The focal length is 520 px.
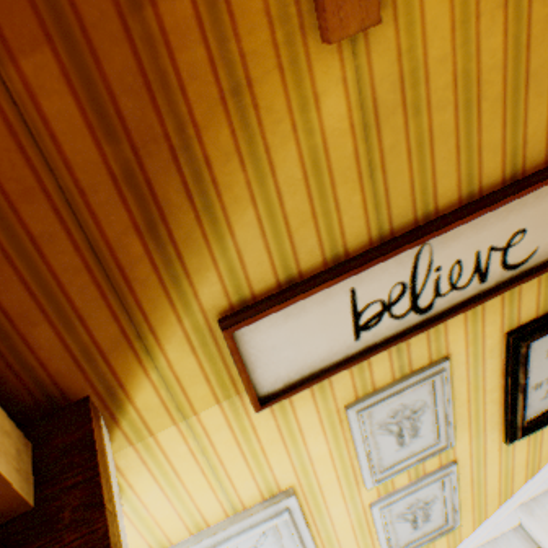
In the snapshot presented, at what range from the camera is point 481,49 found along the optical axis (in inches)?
58.0

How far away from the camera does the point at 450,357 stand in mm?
2229

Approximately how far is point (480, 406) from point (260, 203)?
1607mm

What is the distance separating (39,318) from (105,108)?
0.61 m

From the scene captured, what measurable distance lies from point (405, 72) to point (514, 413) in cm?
180

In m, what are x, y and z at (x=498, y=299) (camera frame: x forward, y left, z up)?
(2.14, -0.82, -0.08)

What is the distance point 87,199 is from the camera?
123 cm

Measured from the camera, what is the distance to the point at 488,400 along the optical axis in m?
2.52

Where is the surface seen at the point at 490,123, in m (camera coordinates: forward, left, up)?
(1.63, -0.63, 0.46)

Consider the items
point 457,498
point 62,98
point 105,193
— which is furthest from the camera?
point 457,498

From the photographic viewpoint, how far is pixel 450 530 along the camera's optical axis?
3.01 meters

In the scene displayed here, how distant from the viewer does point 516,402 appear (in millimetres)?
2548

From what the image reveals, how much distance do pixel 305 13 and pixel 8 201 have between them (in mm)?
835

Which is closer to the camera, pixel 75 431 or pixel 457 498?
pixel 75 431

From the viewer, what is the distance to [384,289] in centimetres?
180

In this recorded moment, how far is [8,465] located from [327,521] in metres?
1.67

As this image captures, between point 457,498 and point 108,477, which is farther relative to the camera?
point 457,498

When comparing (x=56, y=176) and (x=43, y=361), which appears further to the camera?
(x=43, y=361)

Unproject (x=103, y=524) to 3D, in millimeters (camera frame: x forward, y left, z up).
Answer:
(1271, 417, -595)

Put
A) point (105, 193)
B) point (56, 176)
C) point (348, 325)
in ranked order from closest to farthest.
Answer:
point (56, 176), point (105, 193), point (348, 325)

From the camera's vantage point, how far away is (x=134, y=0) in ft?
3.38

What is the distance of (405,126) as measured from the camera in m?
1.51

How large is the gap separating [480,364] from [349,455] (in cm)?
65
